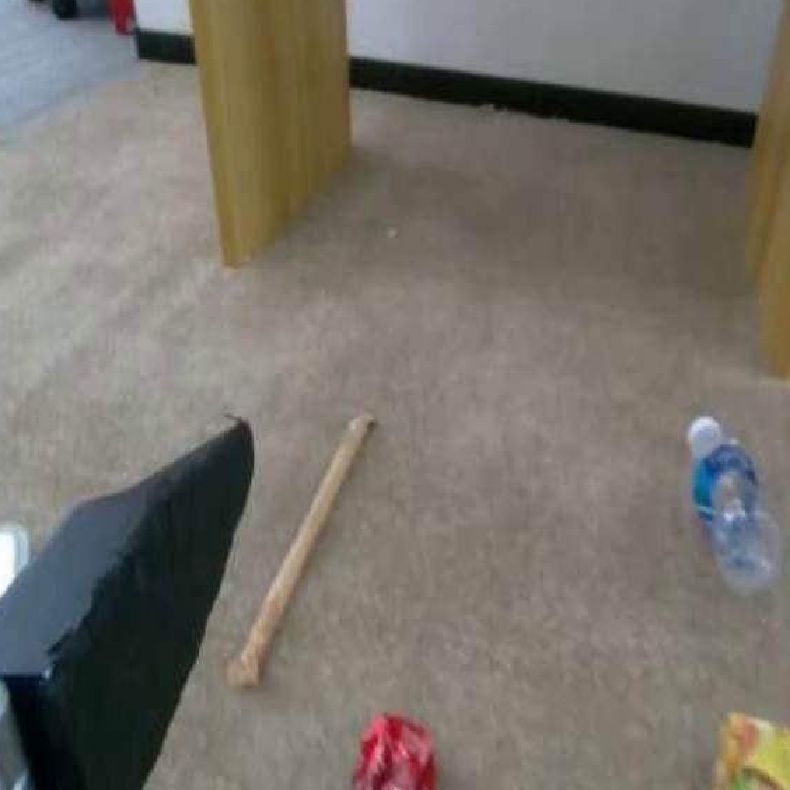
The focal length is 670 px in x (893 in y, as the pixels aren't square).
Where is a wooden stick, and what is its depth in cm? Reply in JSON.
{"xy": [245, 670], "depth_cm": 47.7}
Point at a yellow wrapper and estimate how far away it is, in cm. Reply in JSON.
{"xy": [786, 785], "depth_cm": 41.1}
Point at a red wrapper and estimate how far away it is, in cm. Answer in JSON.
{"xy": [394, 775], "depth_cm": 40.6}
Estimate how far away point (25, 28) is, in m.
1.578
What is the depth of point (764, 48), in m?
1.189
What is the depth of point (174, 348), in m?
0.742
